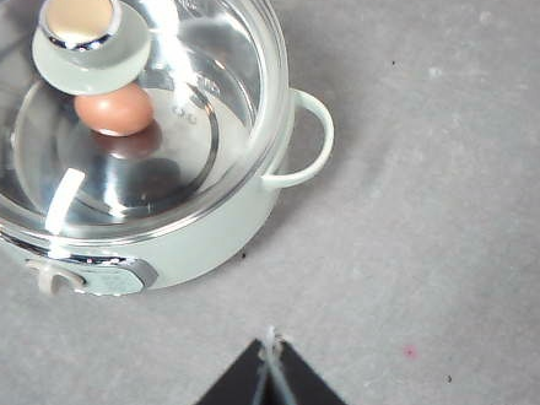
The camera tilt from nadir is 21 deg.
